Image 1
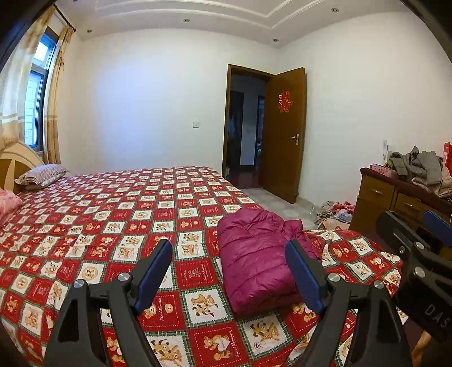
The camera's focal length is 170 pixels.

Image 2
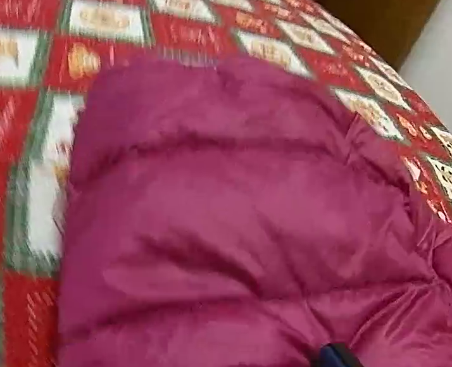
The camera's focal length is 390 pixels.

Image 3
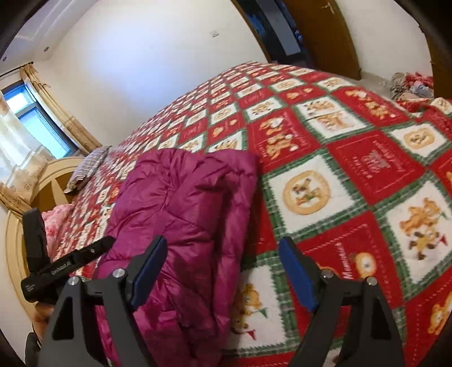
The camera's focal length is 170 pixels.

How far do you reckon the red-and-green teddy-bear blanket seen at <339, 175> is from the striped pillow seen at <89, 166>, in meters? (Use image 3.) 1.76 meters.
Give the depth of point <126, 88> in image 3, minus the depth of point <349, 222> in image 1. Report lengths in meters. 0.34 meters.
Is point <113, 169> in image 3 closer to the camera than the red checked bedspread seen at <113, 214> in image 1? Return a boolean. False
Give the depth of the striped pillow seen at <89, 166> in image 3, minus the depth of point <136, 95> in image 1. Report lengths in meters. -0.57 meters.
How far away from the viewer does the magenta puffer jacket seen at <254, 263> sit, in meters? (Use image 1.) 0.33 meters.
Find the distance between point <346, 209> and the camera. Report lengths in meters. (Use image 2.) 0.16 meters.
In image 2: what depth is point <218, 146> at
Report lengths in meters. 0.16 meters.
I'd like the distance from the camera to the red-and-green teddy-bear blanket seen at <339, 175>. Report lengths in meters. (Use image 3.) 0.15 meters.
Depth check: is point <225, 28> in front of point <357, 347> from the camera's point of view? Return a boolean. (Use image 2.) False
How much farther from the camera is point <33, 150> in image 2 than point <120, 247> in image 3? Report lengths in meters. 0.04 meters.
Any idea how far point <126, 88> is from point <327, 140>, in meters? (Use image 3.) 2.39 meters.
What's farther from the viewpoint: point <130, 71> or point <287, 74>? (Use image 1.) Point <287, 74>.
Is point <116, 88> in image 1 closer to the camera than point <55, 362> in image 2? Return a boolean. False
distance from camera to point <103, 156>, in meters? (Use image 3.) 1.43 meters.
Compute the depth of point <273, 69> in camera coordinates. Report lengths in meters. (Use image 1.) 2.43 meters.
